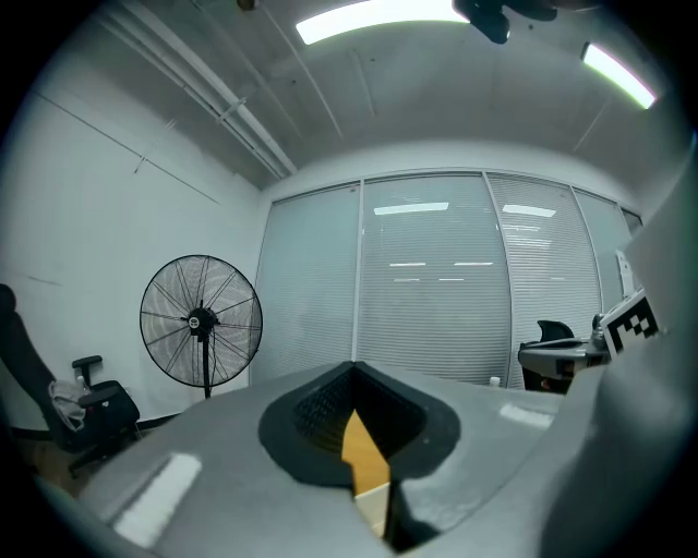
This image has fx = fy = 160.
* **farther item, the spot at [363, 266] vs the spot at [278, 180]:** the spot at [278, 180]
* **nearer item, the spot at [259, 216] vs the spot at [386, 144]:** the spot at [386, 144]
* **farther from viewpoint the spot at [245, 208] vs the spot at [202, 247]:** the spot at [245, 208]
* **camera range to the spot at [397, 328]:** 1.02 m
